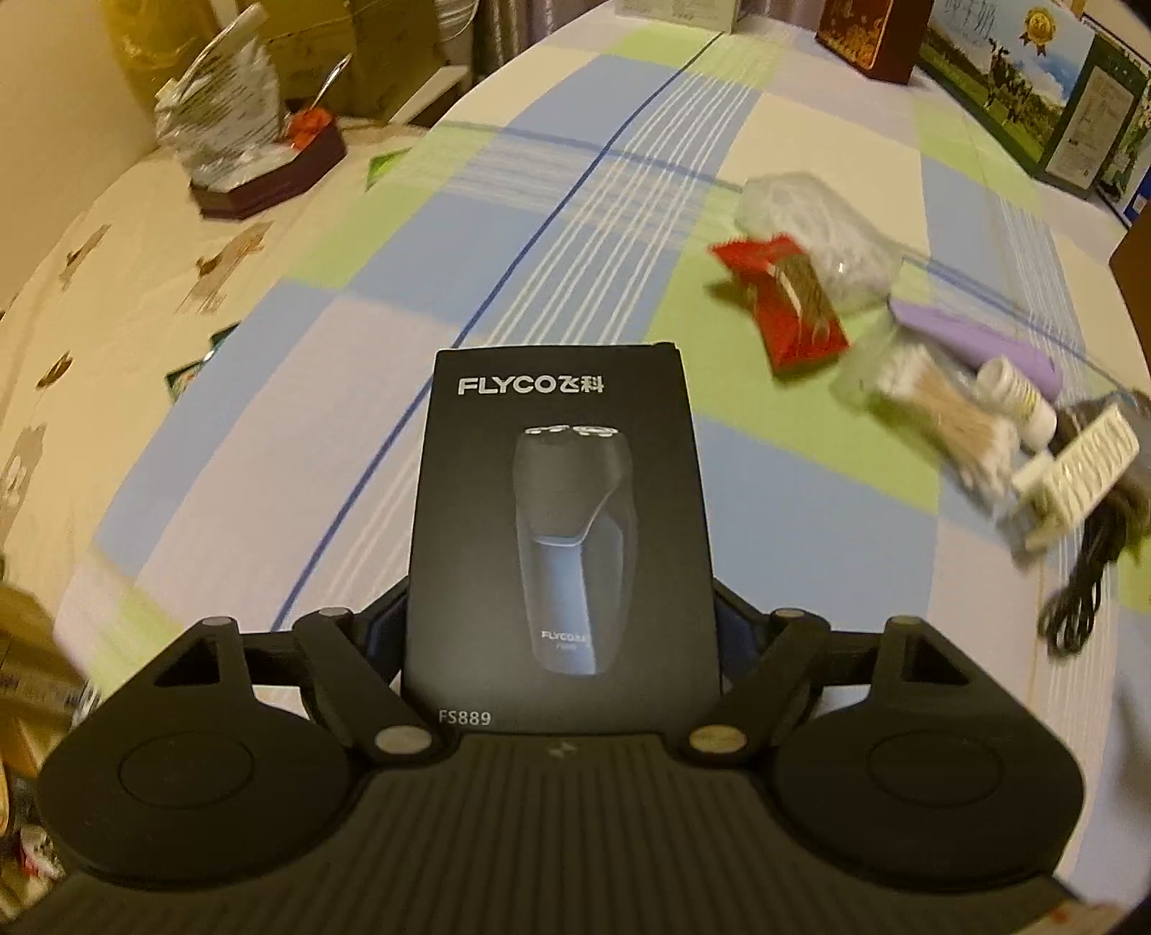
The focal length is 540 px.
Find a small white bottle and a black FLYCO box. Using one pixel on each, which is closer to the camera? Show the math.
Small white bottle: at (1005, 390), depth: about 18.5 cm
Black FLYCO box: at (561, 569), depth: about 11.6 cm
Depths: 11.6 < 18.5
Closer: black FLYCO box
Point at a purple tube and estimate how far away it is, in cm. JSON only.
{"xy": [972, 342], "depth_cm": 20.7}
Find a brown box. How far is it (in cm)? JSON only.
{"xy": [389, 37], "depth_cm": 80.7}
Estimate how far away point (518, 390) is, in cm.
14.0
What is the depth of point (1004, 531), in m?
0.178
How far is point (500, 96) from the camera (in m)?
0.338
